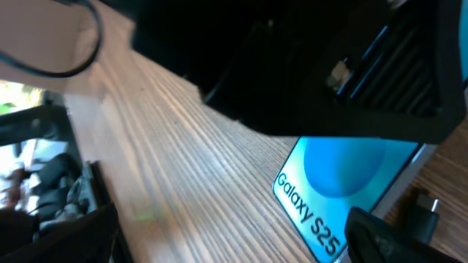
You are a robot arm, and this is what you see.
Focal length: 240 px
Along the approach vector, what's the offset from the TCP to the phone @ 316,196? 1.2 in
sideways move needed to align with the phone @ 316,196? right: 1.8 in
